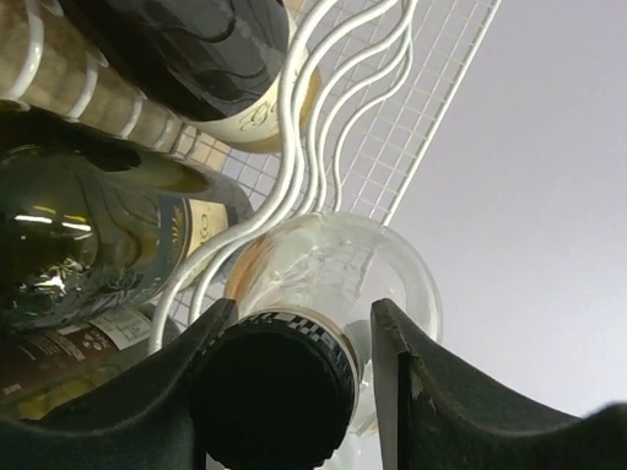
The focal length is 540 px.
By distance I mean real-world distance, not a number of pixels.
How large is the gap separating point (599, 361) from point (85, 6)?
1.576 ft

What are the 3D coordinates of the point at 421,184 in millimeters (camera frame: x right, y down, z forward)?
(100, -46, 499)

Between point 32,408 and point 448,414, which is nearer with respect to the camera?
point 448,414

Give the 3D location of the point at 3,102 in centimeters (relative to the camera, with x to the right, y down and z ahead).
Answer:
(-9.2, -3.9, 15.7)

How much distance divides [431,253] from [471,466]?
44.6cm

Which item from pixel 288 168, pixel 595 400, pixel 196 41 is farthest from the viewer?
pixel 595 400

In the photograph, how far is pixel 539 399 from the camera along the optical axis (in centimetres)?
46.5

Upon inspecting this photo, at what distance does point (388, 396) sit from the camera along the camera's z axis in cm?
10.4

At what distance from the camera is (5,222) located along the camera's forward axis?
5.56 inches

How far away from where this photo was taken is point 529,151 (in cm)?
50.0

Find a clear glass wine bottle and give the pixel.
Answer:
[275,398]

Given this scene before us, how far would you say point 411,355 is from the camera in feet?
0.32

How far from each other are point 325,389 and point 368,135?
0.43 m

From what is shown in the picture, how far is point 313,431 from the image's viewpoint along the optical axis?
93 millimetres

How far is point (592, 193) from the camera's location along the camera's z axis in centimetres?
49.1

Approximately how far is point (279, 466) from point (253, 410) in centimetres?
1.1

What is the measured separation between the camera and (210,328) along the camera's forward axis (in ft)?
0.38

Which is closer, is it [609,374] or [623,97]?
[609,374]
